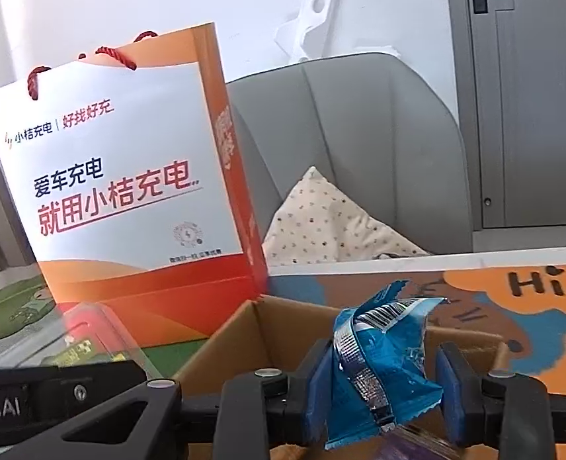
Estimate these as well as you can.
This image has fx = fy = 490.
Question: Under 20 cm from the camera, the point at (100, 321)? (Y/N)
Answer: N

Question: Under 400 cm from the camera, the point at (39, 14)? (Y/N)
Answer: Y

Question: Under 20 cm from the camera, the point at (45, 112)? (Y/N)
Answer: N

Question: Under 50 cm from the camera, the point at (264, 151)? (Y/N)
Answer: N

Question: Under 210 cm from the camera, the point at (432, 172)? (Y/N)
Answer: Y

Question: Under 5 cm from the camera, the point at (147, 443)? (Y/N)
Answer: N

